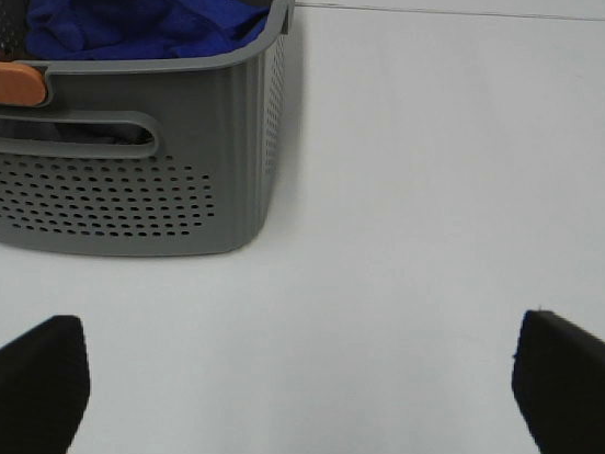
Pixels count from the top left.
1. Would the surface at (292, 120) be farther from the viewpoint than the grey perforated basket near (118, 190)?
yes
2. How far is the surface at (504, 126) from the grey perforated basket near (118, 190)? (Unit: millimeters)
387
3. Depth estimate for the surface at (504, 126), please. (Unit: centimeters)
55.0
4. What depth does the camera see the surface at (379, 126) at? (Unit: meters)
0.543
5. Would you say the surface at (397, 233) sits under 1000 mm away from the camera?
yes
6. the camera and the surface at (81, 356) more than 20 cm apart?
no
